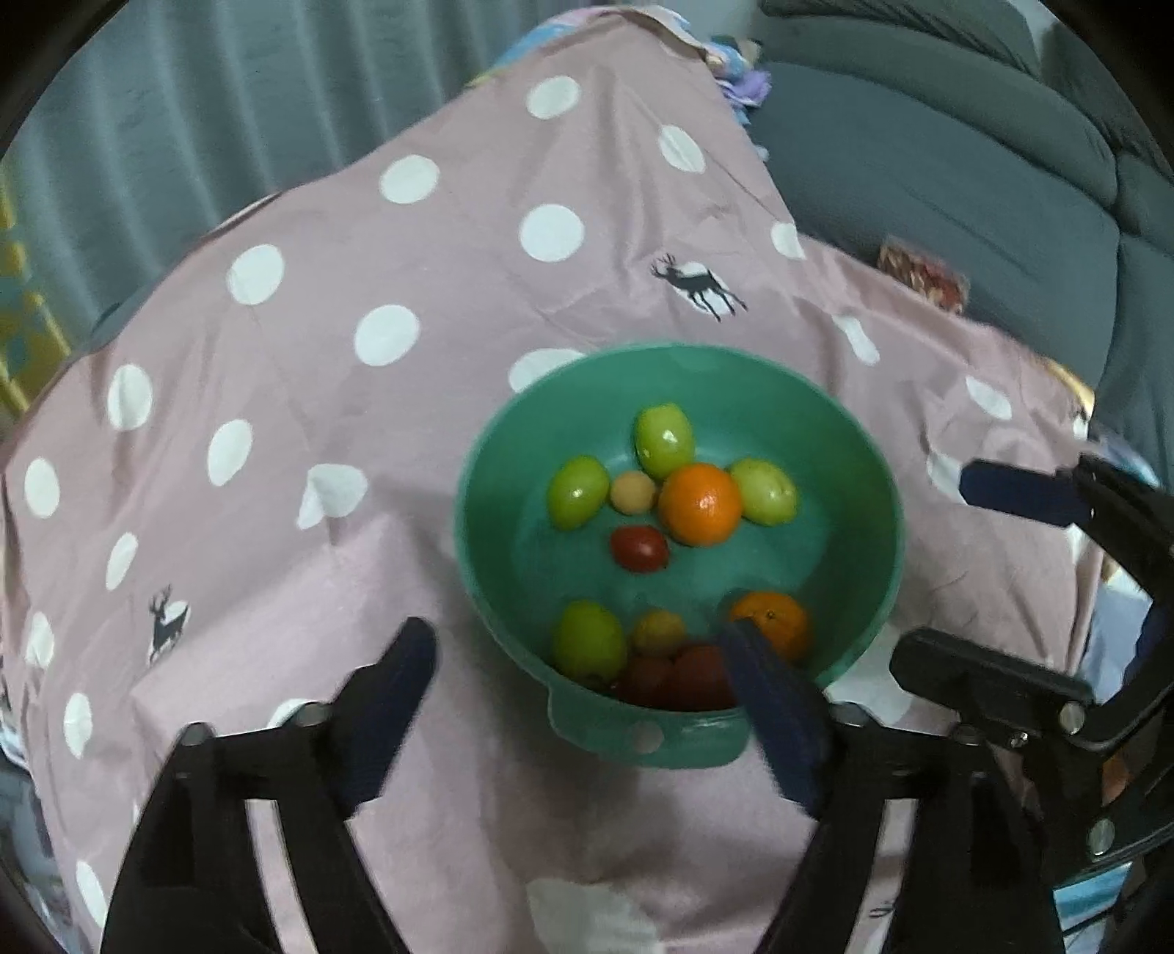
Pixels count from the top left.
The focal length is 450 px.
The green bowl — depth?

213 mm

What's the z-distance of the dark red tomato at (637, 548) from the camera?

235 mm

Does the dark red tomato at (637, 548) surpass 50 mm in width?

nope

